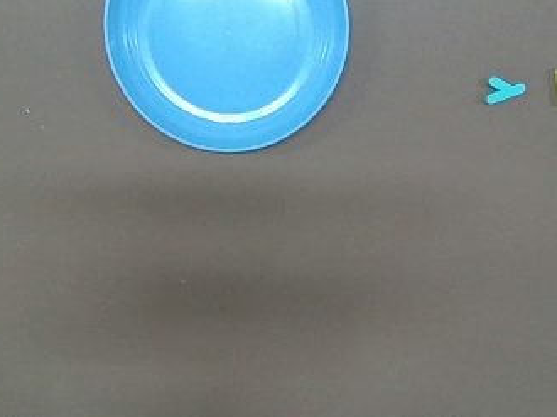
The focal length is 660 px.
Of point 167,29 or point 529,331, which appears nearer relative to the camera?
point 167,29

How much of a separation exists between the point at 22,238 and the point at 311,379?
0.985 ft

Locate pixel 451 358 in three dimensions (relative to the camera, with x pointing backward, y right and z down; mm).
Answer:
(-633, 167, 144)

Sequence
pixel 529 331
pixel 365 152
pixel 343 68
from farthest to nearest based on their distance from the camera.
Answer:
pixel 529 331 → pixel 365 152 → pixel 343 68

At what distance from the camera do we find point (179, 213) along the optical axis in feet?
1.935

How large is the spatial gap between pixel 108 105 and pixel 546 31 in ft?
1.250

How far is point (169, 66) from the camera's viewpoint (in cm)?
54.7

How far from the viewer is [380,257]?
604 millimetres

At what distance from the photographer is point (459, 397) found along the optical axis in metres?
0.644

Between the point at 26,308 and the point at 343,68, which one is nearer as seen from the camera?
the point at 343,68

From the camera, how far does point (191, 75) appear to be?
55.0 centimetres

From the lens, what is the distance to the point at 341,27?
0.531 metres

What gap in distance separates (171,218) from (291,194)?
0.110 m

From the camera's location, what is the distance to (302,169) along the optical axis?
582mm

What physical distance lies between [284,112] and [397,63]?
10.6 centimetres

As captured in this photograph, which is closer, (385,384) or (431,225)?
(431,225)

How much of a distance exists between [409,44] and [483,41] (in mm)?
64

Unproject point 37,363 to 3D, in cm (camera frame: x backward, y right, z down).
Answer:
(-62.6, -22.9, 14.8)

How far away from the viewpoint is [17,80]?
0.556m

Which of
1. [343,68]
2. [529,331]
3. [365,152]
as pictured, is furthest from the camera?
[529,331]

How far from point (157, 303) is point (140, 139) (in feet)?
0.506

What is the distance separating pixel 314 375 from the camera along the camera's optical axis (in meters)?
0.635

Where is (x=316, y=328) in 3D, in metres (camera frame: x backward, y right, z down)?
(-0.621, 0.036, 0.113)
